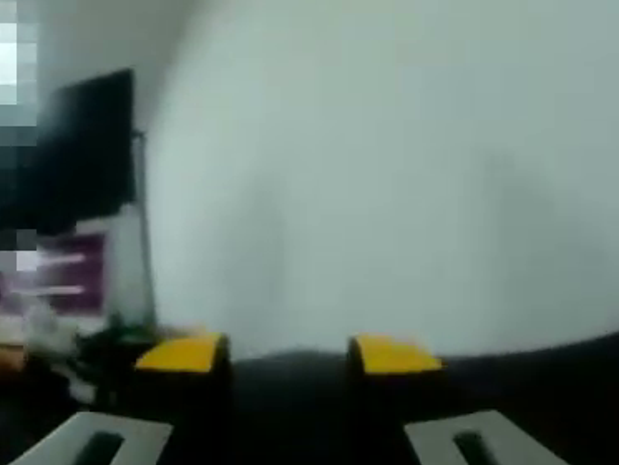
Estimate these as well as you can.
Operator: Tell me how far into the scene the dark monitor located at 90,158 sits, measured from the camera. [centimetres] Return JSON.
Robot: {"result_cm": 72.3}
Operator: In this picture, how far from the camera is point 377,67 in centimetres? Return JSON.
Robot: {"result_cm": 61.0}
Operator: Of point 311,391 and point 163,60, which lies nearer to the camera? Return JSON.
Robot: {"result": "point 311,391"}
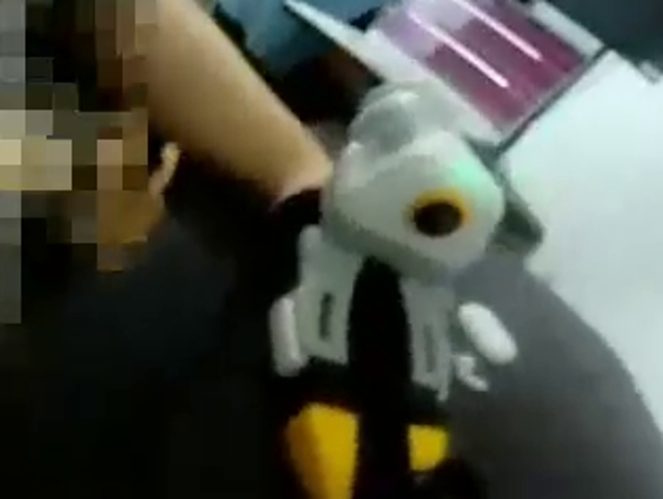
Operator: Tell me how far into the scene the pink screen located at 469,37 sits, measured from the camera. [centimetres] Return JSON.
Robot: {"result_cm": 76.6}
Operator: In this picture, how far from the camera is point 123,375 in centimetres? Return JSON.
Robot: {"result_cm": 16.2}
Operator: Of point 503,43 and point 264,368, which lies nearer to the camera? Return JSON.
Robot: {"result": "point 264,368"}
